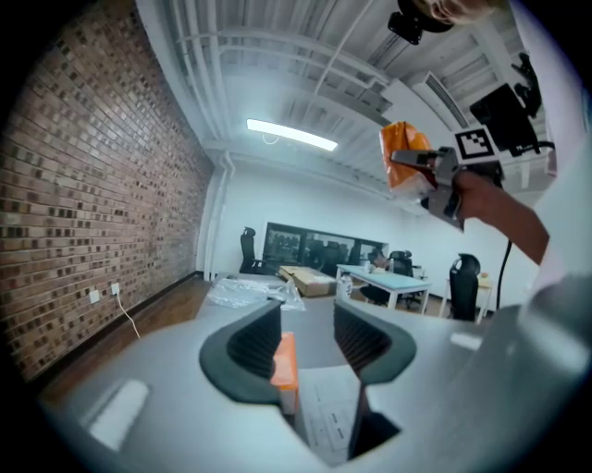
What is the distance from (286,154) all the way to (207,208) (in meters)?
1.681

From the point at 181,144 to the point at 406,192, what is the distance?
7.074ft

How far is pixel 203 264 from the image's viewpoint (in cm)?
220.3

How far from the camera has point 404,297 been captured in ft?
6.333

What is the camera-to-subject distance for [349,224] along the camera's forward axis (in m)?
3.043

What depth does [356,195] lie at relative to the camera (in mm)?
3103

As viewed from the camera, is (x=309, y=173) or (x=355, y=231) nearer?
(x=309, y=173)

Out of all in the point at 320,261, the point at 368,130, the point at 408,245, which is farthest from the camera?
the point at 408,245

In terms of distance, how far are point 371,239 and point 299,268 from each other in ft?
9.180

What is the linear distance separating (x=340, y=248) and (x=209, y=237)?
8.550 feet

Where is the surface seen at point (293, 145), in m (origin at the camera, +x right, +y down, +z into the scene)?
(-0.083, -1.616, 2.239)

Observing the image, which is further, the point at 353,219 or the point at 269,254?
the point at 353,219

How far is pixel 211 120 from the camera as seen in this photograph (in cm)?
132.1

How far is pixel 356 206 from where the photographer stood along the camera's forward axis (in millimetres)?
3101

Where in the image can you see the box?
[285, 360]

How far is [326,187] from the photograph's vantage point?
2.884m

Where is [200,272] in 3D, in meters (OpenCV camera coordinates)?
(-1.776, 0.678, 2.184)

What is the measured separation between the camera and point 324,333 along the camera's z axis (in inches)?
16.05
